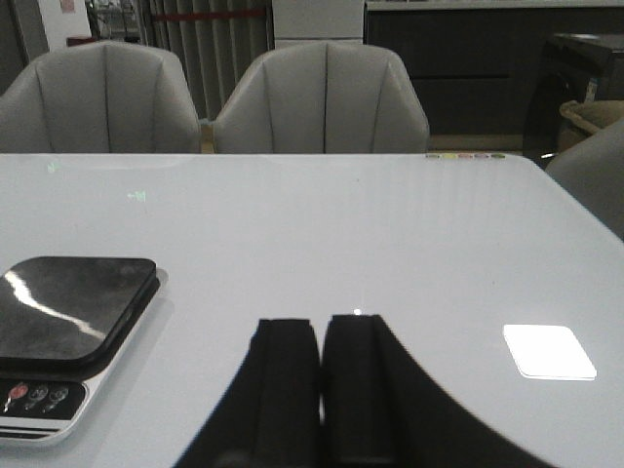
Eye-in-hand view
| the spot at pixel (409,133) vs the spot at pixel (67,433) farther | spot at pixel (409,133) |
| the spot at pixel (195,451) depth value (cm) | 6.6 |
| lens-to-spot at pixel (376,198) distance (cm) | 68.6 |
| sensor-to-spot at pixel (363,57) distance (cm) | 111.7 |
| distance from the spot at pixel (376,198) to the spot at pixel (573,370) (cm) | 36.5 |
